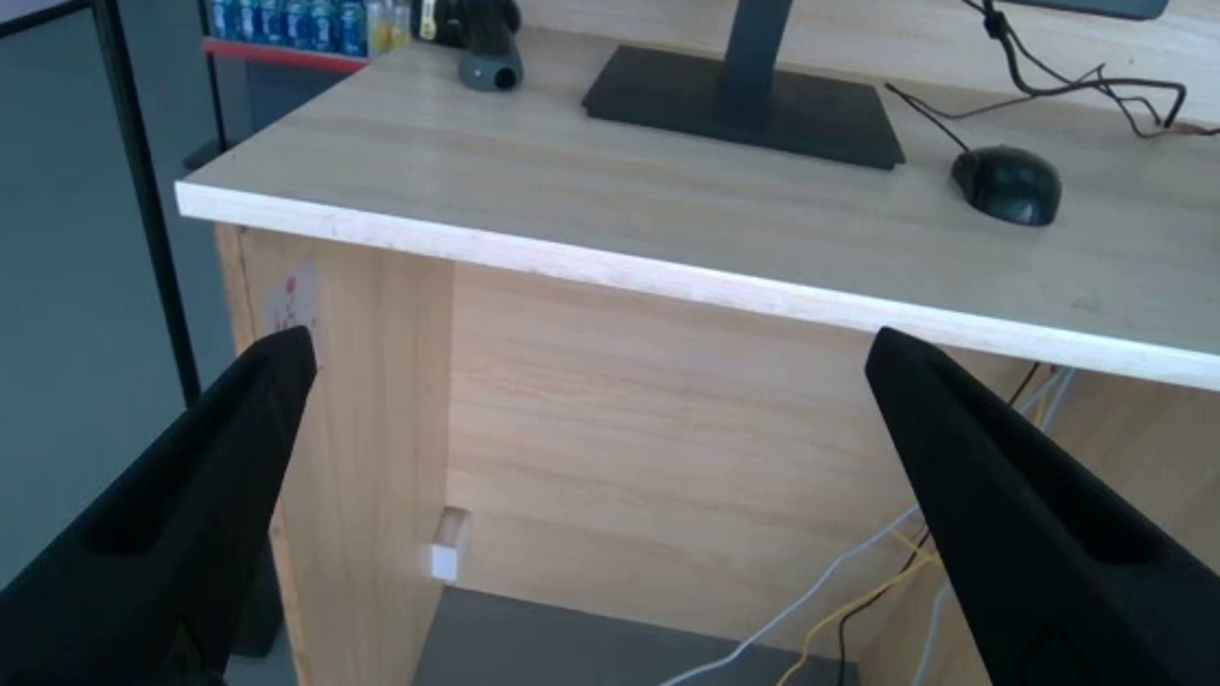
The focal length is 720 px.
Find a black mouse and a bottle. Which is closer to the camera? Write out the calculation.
Black mouse: pixel (1009, 178), depth: about 43.6 cm
Bottle: pixel (353, 7), depth: about 133.9 cm
Compare the depths: 43.6 < 133.9
Closer: black mouse
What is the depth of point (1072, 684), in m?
0.079
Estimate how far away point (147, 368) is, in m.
1.652
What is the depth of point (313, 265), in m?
0.469
